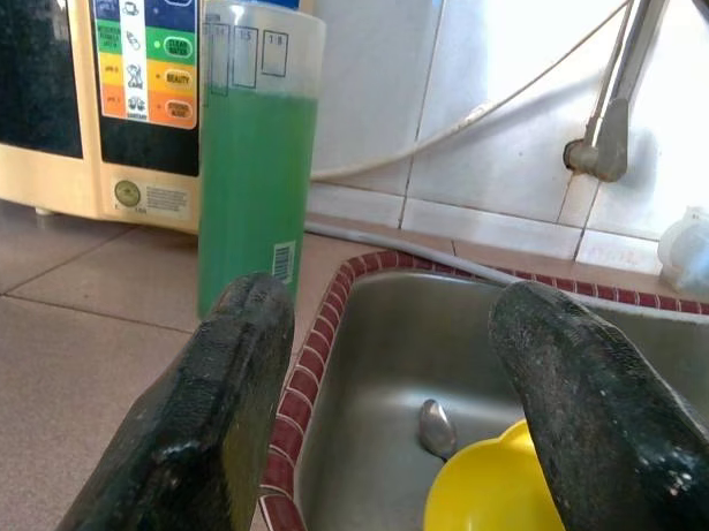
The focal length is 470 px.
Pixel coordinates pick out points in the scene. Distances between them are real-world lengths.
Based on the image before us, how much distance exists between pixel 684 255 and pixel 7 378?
52.1 centimetres

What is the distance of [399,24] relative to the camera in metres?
0.43

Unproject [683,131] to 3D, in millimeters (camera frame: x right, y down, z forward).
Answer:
(313, -128, 436)

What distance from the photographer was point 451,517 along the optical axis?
0.30 m

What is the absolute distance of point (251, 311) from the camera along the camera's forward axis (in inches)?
3.19

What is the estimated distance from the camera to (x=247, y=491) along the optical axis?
70mm

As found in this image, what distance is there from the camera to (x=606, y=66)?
15.97 inches

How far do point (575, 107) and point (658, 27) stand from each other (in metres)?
0.09

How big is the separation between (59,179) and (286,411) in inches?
9.87

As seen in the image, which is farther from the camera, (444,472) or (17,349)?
(444,472)

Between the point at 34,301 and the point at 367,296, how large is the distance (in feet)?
0.76

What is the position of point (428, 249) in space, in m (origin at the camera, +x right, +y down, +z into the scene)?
(0.067, -0.015, 0.427)

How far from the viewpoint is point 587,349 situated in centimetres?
7.1

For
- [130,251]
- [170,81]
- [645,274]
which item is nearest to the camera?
[170,81]

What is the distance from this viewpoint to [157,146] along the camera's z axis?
0.31m

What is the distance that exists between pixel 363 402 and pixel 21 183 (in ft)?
1.06

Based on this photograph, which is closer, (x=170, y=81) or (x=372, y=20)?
(x=170, y=81)

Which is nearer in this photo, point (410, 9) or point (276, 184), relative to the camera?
point (276, 184)

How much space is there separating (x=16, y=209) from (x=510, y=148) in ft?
1.46

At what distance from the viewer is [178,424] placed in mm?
58

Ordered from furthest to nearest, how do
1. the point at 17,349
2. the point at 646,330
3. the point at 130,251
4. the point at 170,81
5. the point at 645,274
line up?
the point at 645,274
the point at 646,330
the point at 130,251
the point at 170,81
the point at 17,349

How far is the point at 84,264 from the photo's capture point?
1.046ft

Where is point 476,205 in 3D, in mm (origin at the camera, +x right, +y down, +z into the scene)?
(127, -63, 483)
